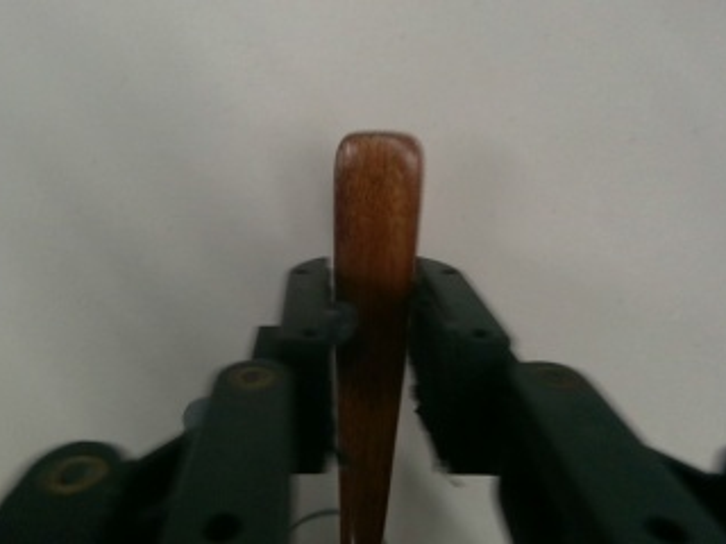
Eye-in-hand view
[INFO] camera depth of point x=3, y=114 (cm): 13
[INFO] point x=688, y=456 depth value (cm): 13
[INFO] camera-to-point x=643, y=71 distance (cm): 12
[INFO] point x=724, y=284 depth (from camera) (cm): 12
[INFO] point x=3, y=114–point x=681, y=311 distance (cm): 19
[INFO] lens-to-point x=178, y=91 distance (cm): 13
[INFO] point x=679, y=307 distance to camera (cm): 12
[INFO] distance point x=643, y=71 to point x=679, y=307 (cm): 6
